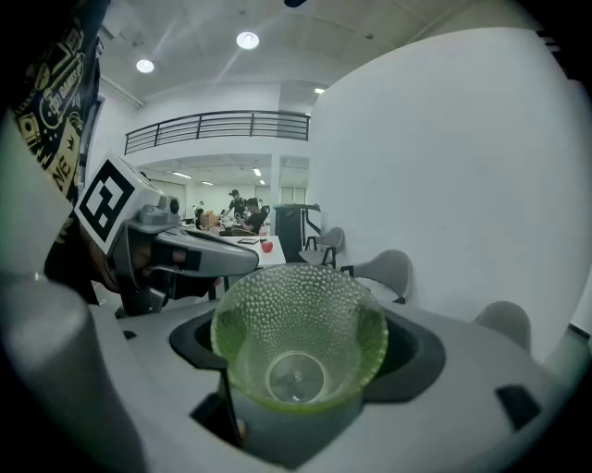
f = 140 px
- distance from camera to pixel (313, 163)? Report lengths in m. A rough figure will do.
- Maybe 3.0 meters.
- Depth estimate for pixel (355, 148), please. Report lengths in m. A rough figure will do.
- It's about 1.4 meters away.
- If you stretched a string from pixel (320, 235) straight to pixel (193, 151), how long would it be? Report lengths in m. A rough figure will do.
- Somewhere around 3.9 meters.
